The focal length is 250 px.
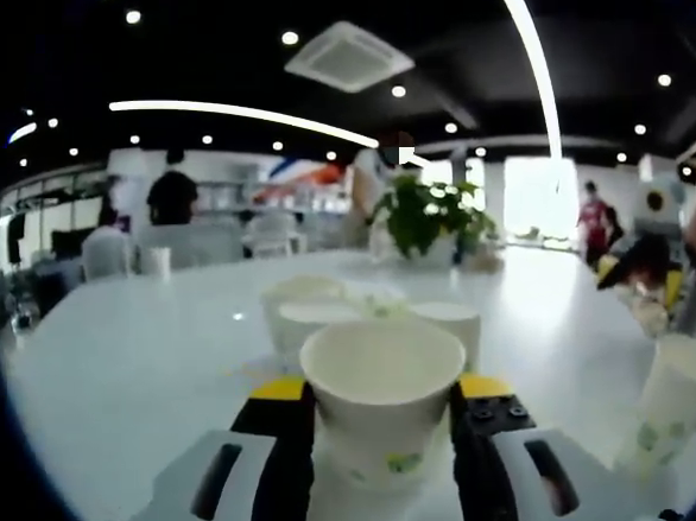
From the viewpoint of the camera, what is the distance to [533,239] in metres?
3.132

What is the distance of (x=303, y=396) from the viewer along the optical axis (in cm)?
8.8

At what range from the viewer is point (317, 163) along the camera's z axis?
5.634m

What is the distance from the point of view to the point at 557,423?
0.364ft

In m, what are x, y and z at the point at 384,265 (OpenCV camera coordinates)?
(0.122, 0.016, 0.851)

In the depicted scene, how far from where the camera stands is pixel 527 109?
8.924 ft

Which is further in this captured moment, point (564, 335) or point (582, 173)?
point (582, 173)

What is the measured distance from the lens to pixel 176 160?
178.6 cm

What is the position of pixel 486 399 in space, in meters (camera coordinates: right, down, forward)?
(0.048, 0.050, 0.071)

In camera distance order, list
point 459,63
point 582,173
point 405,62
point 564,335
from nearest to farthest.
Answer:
1. point 564,335
2. point 405,62
3. point 459,63
4. point 582,173

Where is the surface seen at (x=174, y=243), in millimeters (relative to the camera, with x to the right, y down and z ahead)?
(-664, -68, 794)

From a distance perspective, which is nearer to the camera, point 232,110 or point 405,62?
point 405,62

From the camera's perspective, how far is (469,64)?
82.16 inches

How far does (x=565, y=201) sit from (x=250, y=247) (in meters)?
5.488

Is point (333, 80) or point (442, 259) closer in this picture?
point (442, 259)

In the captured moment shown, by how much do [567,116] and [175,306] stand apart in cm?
486.3

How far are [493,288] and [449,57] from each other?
2959 millimetres

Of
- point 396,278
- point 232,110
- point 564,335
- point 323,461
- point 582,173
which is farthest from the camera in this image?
point 582,173

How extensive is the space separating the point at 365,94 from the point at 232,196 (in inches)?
121.52

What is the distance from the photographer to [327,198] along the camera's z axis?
5694 millimetres

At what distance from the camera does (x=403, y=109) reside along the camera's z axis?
364.5cm

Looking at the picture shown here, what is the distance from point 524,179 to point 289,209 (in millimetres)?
5018

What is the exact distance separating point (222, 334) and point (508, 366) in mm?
352
